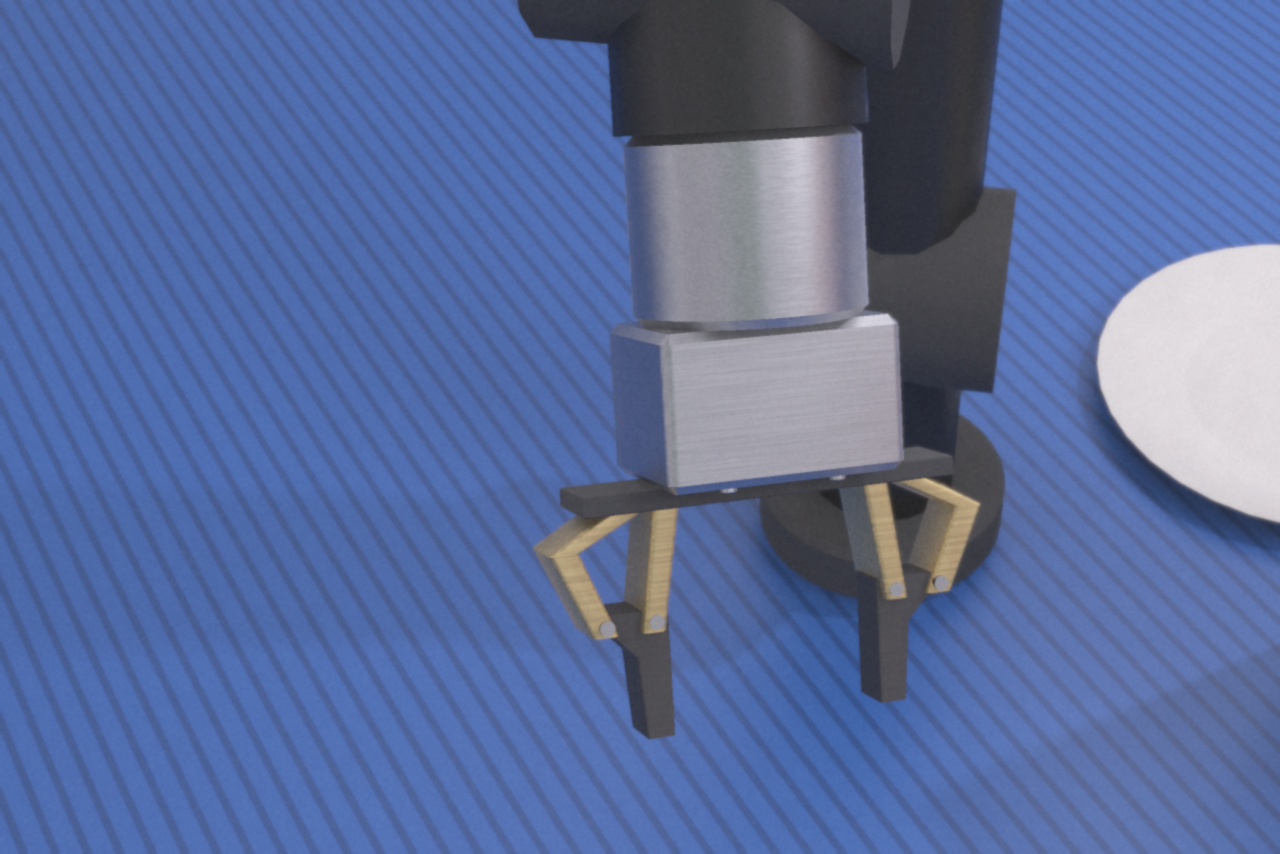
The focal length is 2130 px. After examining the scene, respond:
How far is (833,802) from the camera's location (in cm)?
99.8

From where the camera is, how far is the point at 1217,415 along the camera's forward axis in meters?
1.170

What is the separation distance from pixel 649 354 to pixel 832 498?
49.8 centimetres

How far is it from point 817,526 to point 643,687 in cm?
46.8

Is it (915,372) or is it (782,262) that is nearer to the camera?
(782,262)

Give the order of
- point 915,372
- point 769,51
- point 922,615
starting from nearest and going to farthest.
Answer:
point 769,51 → point 915,372 → point 922,615

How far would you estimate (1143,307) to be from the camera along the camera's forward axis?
1.221 m

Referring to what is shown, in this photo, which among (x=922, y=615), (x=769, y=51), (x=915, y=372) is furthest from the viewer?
(x=922, y=615)

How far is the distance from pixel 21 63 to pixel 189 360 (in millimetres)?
351

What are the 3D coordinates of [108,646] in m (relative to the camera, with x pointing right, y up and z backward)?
(-0.270, -0.112, -1.082)

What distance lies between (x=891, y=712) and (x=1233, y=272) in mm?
382

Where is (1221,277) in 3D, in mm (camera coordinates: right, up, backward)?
(339, 87, -1240)

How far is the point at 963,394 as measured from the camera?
1.194 meters

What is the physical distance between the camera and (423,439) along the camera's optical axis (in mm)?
1183

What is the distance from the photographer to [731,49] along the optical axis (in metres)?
0.577

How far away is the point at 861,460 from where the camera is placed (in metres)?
0.614

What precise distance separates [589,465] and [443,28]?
1.463ft

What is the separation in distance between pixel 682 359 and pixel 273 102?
889 millimetres

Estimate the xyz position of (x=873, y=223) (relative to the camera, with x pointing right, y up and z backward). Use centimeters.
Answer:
(10.6, 9.2, -96.5)

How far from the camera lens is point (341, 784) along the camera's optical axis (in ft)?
3.329

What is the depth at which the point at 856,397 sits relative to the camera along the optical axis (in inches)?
24.06
